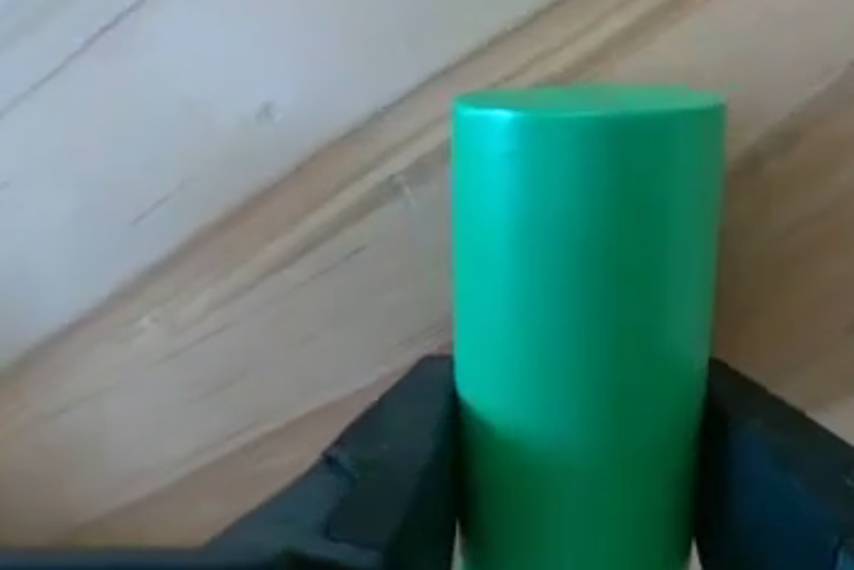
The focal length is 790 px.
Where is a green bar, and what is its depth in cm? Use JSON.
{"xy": [583, 161], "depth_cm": 7.5}
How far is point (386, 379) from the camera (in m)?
0.112
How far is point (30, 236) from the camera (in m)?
0.110
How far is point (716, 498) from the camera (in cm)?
8.5
